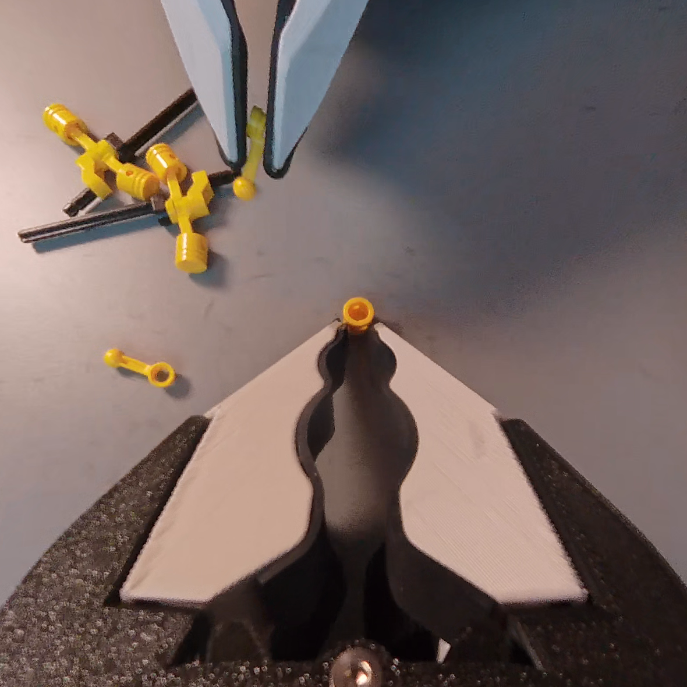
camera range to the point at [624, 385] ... 15 centimetres
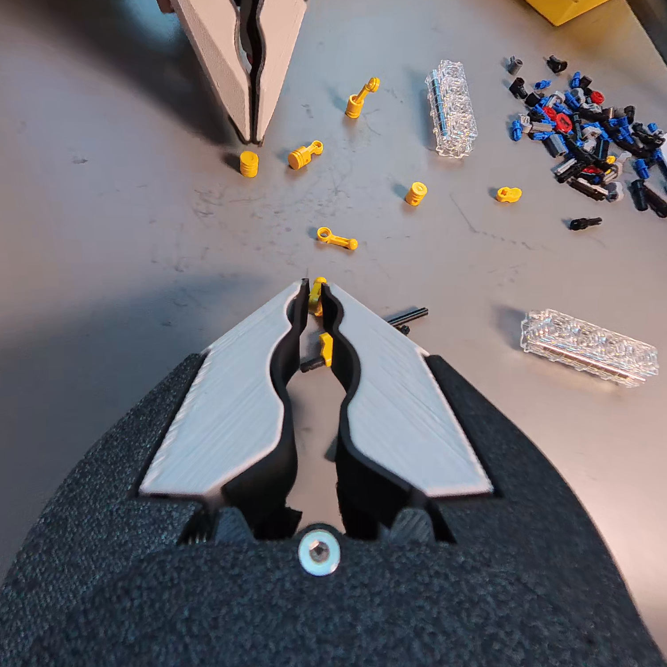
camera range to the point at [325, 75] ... 24 centimetres
